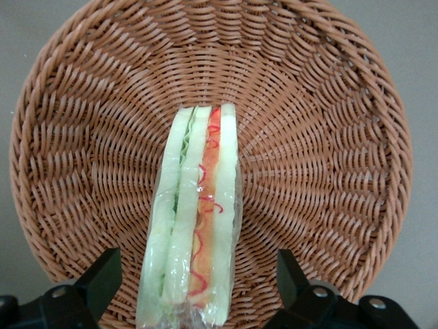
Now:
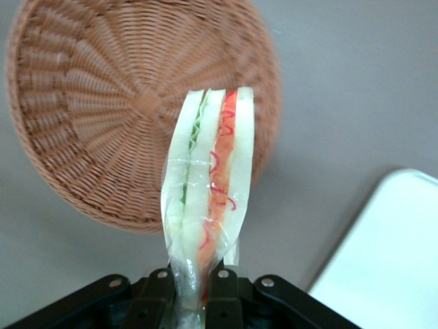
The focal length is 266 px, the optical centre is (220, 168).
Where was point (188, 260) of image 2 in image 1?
moved
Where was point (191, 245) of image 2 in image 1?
moved
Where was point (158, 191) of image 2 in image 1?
hidden
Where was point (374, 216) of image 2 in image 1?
out of view
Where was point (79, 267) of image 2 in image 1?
out of view
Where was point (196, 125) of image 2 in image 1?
moved
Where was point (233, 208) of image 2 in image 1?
moved
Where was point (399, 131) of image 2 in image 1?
out of view
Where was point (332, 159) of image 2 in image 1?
[408, 289]
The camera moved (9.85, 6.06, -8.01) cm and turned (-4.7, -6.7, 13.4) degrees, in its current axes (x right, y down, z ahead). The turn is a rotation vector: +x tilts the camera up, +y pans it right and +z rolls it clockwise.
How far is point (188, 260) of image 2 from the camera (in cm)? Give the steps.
Same point in image 1: it moved, so can't triangulate
Depth by eye ~ 12.7 cm
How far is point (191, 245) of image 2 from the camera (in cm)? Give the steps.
Same point in image 1: it moved, so can't triangulate
Depth by eye ~ 13.0 cm
